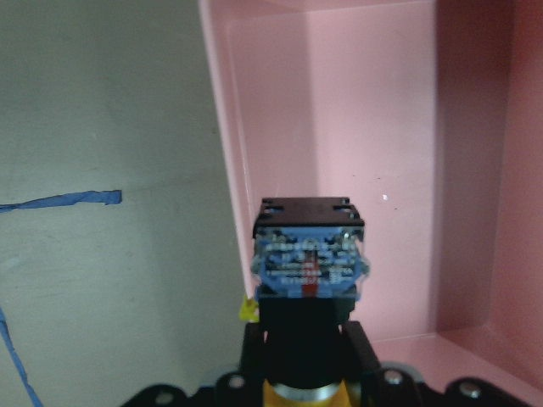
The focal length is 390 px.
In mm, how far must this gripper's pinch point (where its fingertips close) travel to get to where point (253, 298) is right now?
30

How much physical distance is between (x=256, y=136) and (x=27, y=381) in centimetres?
31.6

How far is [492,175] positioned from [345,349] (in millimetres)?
266

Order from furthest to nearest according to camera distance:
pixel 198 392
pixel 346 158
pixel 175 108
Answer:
1. pixel 346 158
2. pixel 175 108
3. pixel 198 392

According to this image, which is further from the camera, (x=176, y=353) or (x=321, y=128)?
(x=176, y=353)

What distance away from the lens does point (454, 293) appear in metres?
0.376

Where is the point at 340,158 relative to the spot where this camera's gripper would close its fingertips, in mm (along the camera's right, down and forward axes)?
(44, -96, 165)

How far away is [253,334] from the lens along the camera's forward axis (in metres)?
0.146

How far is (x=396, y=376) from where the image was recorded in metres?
0.113

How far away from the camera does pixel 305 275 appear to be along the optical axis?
12.7cm

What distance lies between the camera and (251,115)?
308mm

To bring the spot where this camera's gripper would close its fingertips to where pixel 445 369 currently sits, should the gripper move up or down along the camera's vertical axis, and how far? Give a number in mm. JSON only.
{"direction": "down", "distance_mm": 89}

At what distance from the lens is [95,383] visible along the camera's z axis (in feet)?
1.230

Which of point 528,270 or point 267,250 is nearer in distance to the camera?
point 267,250

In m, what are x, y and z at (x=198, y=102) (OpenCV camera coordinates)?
(-0.057, -0.079, 0.304)

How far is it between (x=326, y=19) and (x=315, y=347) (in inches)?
9.62

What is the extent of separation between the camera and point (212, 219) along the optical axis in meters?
0.334

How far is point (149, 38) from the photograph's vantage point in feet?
0.944

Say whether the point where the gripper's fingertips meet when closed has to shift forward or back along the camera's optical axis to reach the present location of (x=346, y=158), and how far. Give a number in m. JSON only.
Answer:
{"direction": "forward", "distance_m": 0.165}

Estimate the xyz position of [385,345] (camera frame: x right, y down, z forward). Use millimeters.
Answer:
(109, 136, 380)

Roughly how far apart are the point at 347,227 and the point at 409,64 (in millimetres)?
230

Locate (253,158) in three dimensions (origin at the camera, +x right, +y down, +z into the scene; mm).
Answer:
(-16, -37, 319)

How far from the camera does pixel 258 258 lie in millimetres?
130

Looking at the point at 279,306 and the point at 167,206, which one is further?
the point at 167,206

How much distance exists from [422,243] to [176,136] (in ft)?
0.769

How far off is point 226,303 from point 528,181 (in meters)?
0.276

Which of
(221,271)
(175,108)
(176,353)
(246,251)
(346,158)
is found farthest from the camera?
(176,353)
